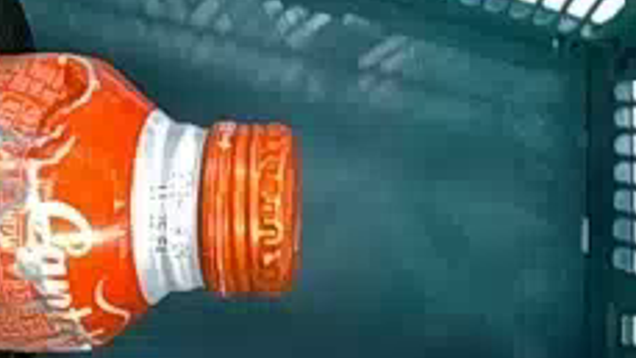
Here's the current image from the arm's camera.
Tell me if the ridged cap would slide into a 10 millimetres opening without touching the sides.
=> no
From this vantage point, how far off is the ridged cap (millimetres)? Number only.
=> 136
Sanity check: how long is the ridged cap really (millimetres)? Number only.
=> 41
